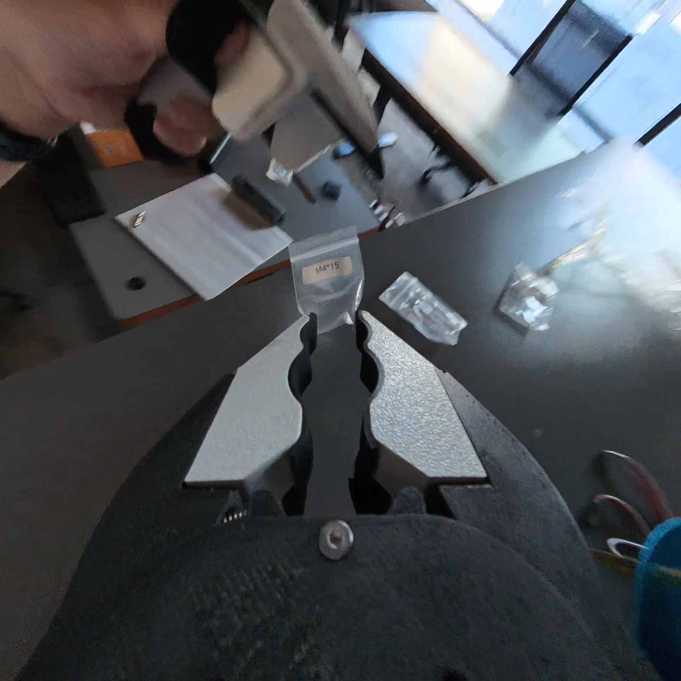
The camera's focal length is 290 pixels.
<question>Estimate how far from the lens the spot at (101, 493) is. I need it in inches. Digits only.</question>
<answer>5.1</answer>
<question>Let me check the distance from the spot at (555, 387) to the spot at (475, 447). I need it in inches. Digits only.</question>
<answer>7.7</answer>
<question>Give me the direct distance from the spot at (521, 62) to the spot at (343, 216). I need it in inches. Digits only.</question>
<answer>79.8</answer>
